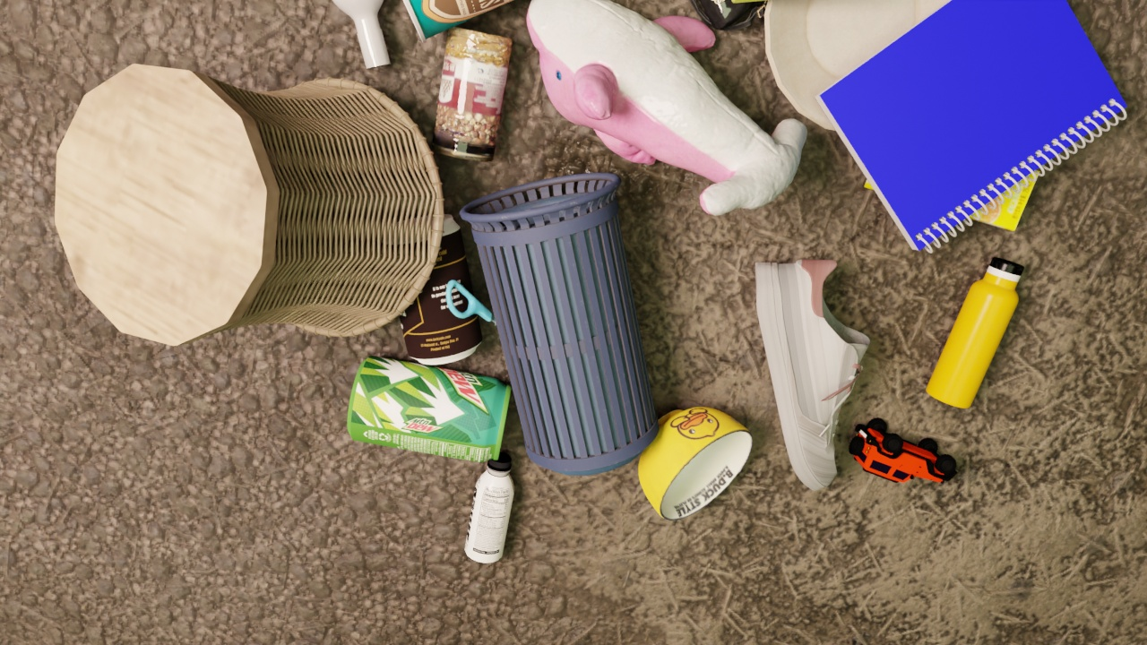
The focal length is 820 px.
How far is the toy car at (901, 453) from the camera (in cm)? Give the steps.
Endpoints: (852, 436), (953, 477)
Physical size ≈ 10.9 cm
Size in the image = √((953 − 852)² + (477 − 436)²) = 109 px
Distance = focal length × physical size ÷ size in the image = 820 × 10.9 ÷ 109 = 82.0 cm
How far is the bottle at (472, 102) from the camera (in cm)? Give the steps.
Endpoints: (480, 31), (460, 158)
Physical size ≈ 11.2 cm
Size in the image = √((480 − 460)² + (158 − 31)²) = 129 px
Distance = focal length × physical size ÷ size in the image = 820 × 11.2 ÷ 129 = 71.2 cm
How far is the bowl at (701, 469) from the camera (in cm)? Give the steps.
Endpoints: (733, 418), (654, 509)
Physical size ≈ 11.8 cm
Size in the image = √((733 − 654)² + (509 − 418)²) = 121 px
Distance = focal length × physical size ÷ size in the image = 820 × 11.8 ÷ 121 = 80.0 cm
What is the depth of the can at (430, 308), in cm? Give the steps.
Endpoints: (445, 214), (472, 354)
Physical size ≈ 13.2 cm
Size in the image = √((472 − 445)² + (354 − 214)²) = 143 px
Distance = focal length × physical size ÷ size in the image = 820 × 13.2 ÷ 143 = 75.7 cm
